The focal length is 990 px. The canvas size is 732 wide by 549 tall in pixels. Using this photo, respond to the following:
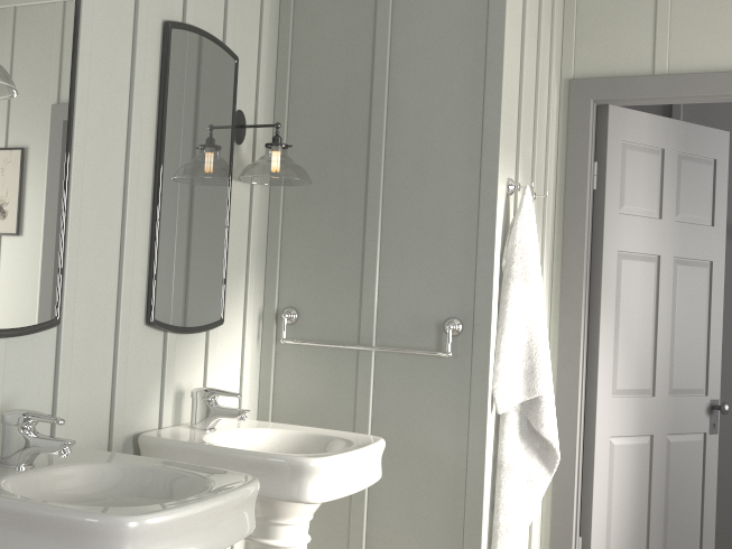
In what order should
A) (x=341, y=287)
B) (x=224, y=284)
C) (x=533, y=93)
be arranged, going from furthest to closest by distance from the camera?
(x=533, y=93)
(x=341, y=287)
(x=224, y=284)

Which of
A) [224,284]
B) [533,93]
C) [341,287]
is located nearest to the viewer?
[224,284]

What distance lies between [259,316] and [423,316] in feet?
1.79

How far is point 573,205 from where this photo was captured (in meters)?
4.00

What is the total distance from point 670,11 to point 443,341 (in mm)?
1709

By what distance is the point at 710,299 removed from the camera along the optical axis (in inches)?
176

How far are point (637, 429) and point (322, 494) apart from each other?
2090 mm

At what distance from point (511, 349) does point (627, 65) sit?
1.46m

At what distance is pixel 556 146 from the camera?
13.2 ft

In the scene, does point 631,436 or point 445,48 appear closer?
point 445,48

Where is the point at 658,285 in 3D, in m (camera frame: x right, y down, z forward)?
(1.17, 0.04, 4.24)

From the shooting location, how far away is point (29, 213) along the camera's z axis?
6.97ft

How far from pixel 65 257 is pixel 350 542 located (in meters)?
1.43

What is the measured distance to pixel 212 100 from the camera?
2887mm

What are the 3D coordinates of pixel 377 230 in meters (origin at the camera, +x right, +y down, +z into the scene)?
(0.03, -0.14, 3.18)

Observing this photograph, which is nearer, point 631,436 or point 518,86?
point 518,86

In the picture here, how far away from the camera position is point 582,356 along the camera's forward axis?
157 inches

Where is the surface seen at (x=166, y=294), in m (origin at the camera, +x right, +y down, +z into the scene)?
(-0.55, 0.05, 2.69)

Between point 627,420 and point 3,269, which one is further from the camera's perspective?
point 627,420

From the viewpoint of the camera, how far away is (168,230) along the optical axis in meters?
2.69

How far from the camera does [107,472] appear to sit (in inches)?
84.5

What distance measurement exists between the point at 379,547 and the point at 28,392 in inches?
54.9

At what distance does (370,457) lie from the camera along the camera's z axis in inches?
105
